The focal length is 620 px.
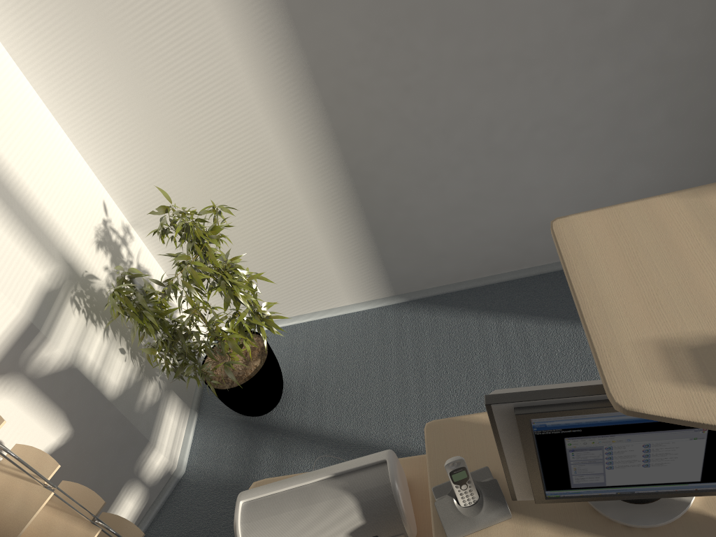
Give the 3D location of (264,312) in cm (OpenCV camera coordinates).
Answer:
(-39, 18, 261)

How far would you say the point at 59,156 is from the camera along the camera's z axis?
8.10 feet

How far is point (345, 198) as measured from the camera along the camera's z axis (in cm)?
275

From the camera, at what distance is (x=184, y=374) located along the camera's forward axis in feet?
8.28

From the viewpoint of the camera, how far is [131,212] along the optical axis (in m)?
2.82

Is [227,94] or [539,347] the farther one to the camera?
[539,347]

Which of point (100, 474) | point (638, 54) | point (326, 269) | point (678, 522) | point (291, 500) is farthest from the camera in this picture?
point (326, 269)

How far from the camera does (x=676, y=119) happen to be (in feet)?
8.13

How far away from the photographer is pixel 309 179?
8.82 feet

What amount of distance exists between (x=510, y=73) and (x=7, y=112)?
185cm

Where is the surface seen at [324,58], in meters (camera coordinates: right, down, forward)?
(-0.12, -0.78, 2.31)

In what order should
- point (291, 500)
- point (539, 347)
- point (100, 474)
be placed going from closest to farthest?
point (291, 500) < point (100, 474) < point (539, 347)

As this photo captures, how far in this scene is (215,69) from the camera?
2345 millimetres

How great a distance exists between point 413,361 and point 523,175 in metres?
0.97

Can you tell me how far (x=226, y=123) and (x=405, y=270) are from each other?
1112 millimetres

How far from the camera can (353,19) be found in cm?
221

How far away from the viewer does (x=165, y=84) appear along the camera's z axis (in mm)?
2389

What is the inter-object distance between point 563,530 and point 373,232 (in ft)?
5.83

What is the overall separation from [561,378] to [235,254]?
5.19 ft

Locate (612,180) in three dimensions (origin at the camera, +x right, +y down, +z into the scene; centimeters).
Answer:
(110, -38, 268)

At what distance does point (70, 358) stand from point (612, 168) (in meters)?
2.30

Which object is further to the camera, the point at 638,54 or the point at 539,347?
the point at 539,347
